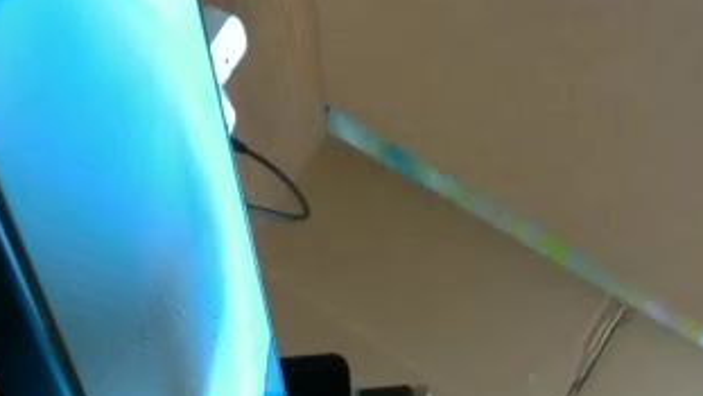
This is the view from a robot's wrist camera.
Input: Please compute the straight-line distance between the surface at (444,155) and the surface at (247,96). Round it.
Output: 28 cm
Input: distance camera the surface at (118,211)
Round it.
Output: 8 cm
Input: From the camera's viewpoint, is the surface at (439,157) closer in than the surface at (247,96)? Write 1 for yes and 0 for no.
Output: 0
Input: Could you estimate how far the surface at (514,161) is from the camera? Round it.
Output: 82 cm
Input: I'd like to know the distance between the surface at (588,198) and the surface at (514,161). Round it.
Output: 8 cm
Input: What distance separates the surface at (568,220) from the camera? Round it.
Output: 87 cm
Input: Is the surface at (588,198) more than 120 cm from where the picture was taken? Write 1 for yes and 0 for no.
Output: 0
